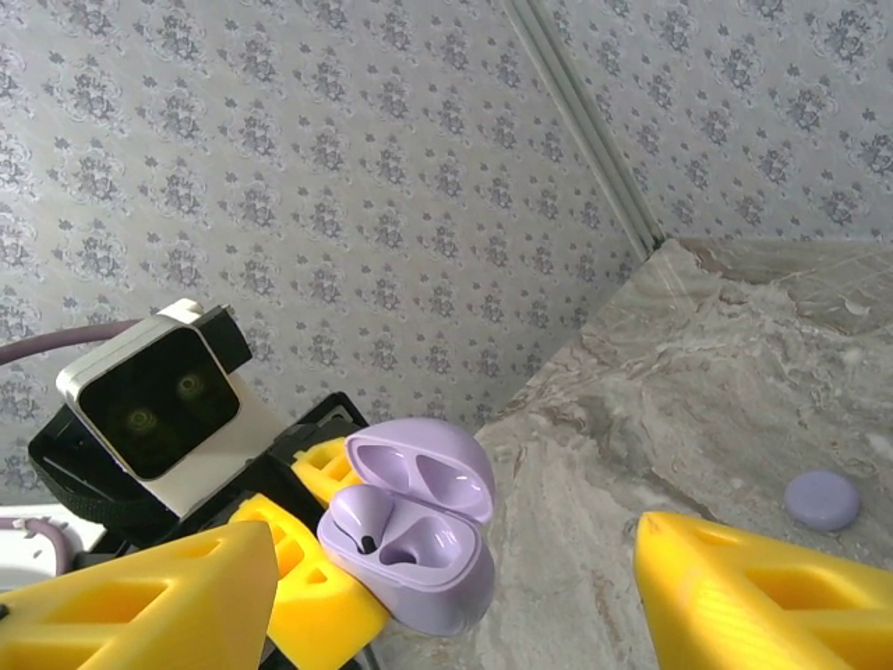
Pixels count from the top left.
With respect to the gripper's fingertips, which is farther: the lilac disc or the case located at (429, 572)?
lilac disc
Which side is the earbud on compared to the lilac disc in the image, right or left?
left
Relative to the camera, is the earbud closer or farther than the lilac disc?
closer
